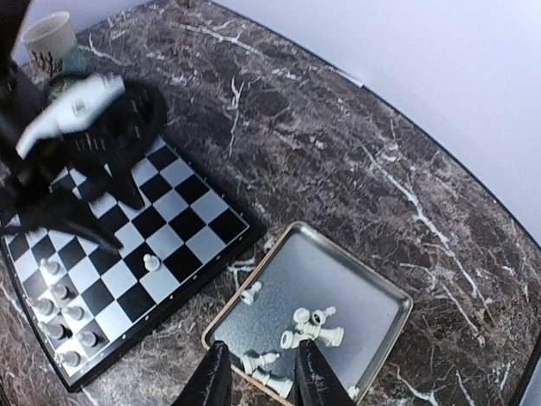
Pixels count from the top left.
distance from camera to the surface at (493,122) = 35.7 centimeters
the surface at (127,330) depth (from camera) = 24.9 centimeters
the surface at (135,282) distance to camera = 27.4 centimeters
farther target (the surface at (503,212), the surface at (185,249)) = The surface at (503,212)
